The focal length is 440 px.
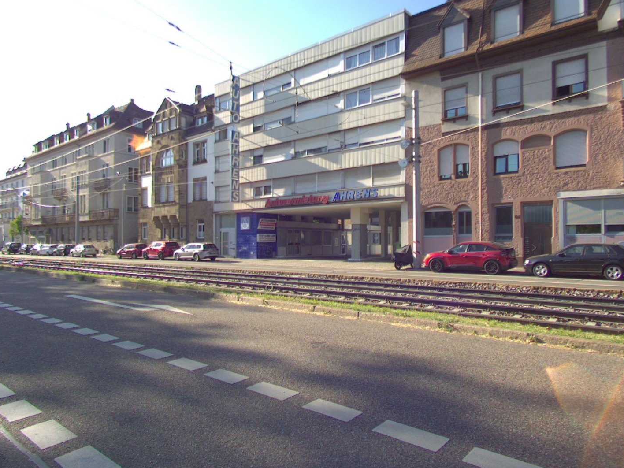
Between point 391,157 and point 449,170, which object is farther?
point 391,157

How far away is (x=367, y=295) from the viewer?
39.3 feet

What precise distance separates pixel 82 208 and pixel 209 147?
27.0 meters

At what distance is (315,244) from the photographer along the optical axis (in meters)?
44.0

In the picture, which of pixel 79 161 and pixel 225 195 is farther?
pixel 79 161

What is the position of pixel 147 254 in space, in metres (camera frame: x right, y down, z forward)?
(-15.23, 1.79, 40.00)

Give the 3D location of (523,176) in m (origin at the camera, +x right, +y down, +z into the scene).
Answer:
(11.30, -2.98, 24.14)

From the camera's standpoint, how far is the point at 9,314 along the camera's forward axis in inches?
331

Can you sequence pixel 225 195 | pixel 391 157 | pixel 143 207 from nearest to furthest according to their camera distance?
pixel 391 157, pixel 225 195, pixel 143 207

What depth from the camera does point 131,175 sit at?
2199 inches

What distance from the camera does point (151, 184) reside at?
46150 millimetres

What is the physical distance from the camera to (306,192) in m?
33.9

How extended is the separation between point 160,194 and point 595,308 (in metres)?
42.4

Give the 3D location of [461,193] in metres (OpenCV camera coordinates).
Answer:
(8.73, -2.31, 26.25)

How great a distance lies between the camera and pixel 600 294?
12.1 metres

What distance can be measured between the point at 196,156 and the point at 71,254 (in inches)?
829

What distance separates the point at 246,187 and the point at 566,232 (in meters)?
24.3

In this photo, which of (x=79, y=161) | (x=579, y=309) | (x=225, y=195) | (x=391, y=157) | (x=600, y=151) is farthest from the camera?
(x=79, y=161)

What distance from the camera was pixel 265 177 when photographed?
36.5 m

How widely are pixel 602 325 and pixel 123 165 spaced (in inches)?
2203

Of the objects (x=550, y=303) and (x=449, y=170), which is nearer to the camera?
(x=550, y=303)

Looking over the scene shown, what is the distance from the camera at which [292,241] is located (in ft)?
134

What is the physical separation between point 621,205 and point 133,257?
38.0 meters
